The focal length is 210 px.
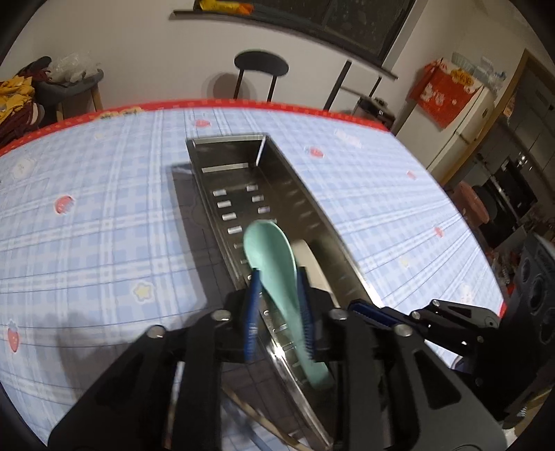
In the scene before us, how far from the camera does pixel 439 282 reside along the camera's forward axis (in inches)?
9.40

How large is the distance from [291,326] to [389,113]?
1.347m

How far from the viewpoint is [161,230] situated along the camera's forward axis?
0.171m

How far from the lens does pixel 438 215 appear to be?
35.6 cm

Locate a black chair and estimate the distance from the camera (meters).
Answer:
[261,68], 0.772 meters

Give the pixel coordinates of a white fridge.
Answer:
(461, 128)

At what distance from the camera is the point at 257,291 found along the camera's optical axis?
0.100 metres

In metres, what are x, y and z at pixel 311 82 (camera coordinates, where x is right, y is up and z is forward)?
(0.211, 0.868, 1.112)

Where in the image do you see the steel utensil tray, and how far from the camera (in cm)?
(278, 163), 22.2 cm

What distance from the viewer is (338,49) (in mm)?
939

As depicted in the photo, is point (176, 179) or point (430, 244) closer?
point (176, 179)

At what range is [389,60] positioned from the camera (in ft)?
3.734

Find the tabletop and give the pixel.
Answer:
(87, 215)

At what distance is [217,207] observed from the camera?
0.204m

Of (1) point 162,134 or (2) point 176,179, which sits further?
(1) point 162,134

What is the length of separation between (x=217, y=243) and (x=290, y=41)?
3.961 ft

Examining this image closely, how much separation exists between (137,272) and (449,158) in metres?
2.012

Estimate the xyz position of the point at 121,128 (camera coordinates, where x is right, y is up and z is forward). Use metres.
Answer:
(-0.234, 0.141, 0.233)

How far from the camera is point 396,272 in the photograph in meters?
0.225

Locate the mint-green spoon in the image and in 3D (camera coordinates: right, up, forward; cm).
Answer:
(274, 257), at (-0.2, -2.8, 17.0)

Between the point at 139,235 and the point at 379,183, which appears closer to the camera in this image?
the point at 139,235

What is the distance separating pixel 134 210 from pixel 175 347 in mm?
160
